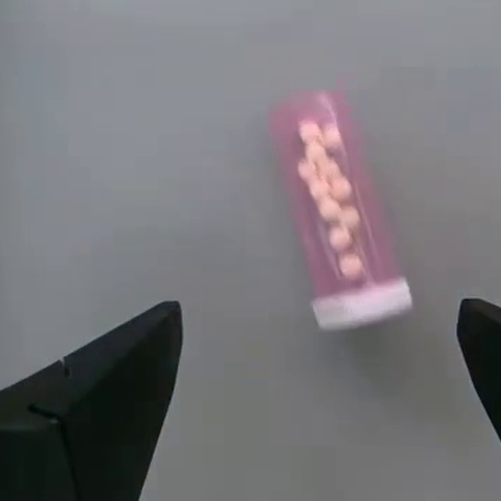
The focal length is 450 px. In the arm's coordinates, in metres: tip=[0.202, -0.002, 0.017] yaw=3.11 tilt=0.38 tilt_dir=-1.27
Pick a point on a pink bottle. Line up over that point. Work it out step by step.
Pink bottle: pixel (366, 305)
Where the gripper would land: (334, 319)
Offset right in the picture ~ 0.009 m
Offset up in the picture ~ 0.004 m
Picture right, in the arm's axes = (cos(yaw), sin(yaw)) = (cos(3.11), sin(3.11)) = (-1.000, 0.032)
Picture up, in the arm's axes = (-sin(yaw), cos(yaw)) = (-0.032, -1.000)
Move = offset right * picture right + offset up * picture up = 0.009 * (-1.000, 0.032) + 0.004 * (-0.032, -1.000) = (-0.009, -0.004) m
New position = tip + move = (0.202, -0.002) + (-0.009, -0.004) = (0.193, -0.006) m
Distance to move = sqrt((-0.009)**2 + (-0.004)**2) = 0.010 m
Already lined up (within 0.02 m)? 0.010 < 0.02, so yes
